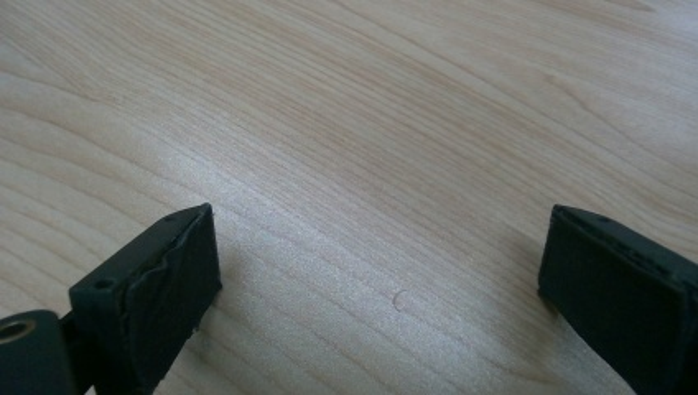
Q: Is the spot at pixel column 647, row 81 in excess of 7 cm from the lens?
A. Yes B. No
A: A
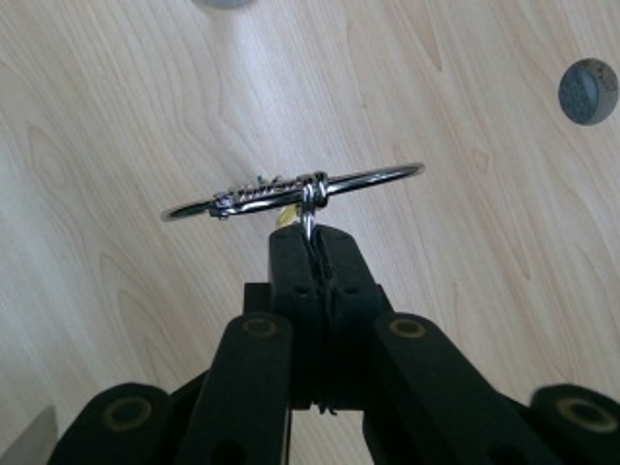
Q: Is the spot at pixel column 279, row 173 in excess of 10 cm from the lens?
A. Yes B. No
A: A
